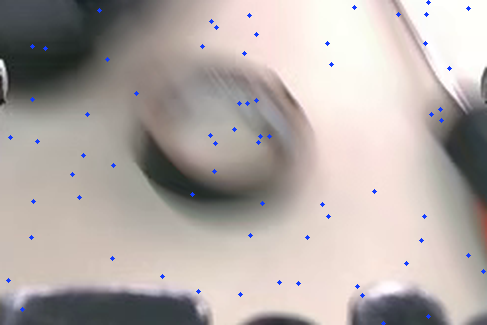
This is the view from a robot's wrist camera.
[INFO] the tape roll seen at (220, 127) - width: 4.9 centimetres
